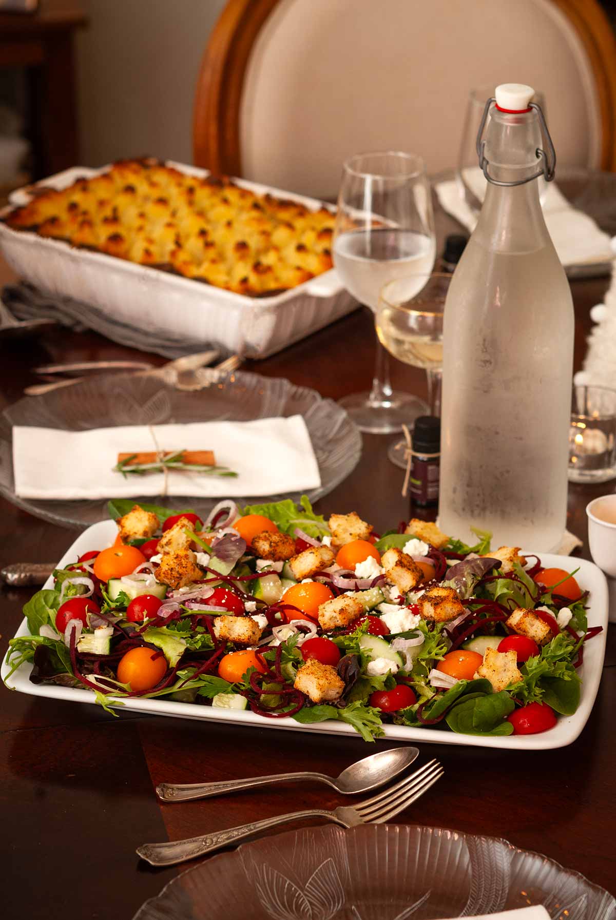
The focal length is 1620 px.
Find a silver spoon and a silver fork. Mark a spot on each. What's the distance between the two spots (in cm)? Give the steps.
Silver spoon: at (343, 782), depth ≈ 91.4 cm
Silver fork: at (338, 815), depth ≈ 89.1 cm
Offset in the image plane ≈ 1.4 cm
Depth offset = 91.4 − 89.1 = 2.3 cm
Straight-line distance = √(offset in the image plane² + depth offset²) = √(1.4² + 2.3²) = 2.7 cm
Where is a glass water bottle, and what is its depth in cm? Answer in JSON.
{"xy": [508, 349], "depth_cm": 104.7}
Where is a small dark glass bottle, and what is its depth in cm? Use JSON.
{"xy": [425, 460], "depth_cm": 117.8}
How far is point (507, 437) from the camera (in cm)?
107.1
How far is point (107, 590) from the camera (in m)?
1.01
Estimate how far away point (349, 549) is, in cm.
101.6
